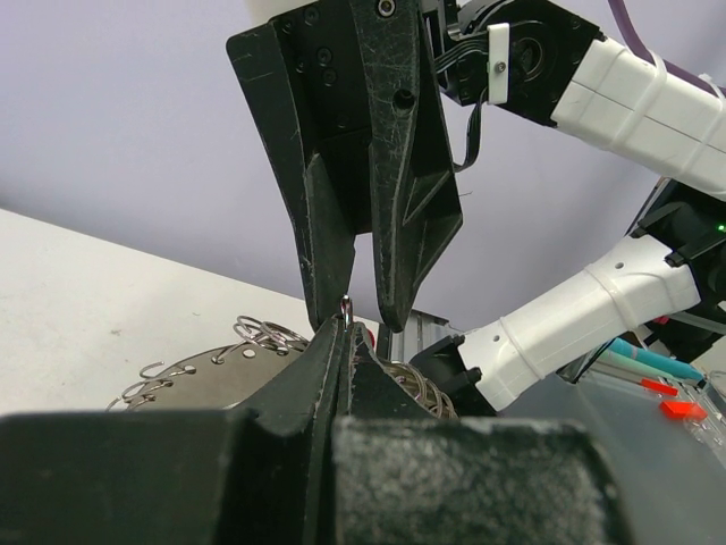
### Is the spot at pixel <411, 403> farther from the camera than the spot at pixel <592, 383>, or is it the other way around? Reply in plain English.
The spot at pixel <592, 383> is farther.

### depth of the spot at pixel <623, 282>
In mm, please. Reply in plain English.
Estimated at 360mm.

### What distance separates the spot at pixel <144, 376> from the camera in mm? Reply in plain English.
Maybe 482mm.

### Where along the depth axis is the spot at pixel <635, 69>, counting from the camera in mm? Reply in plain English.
It's roughly 258mm from the lens.

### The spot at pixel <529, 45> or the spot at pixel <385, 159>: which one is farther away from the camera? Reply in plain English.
That would be the spot at pixel <529, 45>.

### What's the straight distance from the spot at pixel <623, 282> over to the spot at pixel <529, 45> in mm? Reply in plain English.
Roughly 218mm in a straight line.

